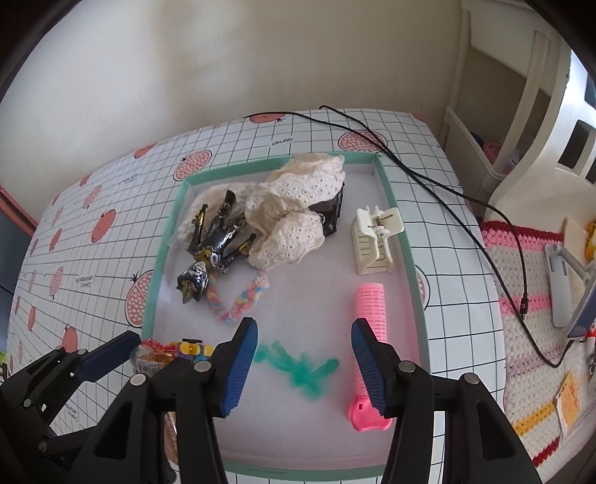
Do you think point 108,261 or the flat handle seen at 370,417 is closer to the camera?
the flat handle seen at 370,417
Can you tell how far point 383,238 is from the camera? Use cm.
16.7 cm
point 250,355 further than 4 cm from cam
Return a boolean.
true
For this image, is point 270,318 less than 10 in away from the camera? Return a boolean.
true
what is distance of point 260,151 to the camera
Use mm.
294 mm
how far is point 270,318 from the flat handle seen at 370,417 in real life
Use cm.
11.1 cm
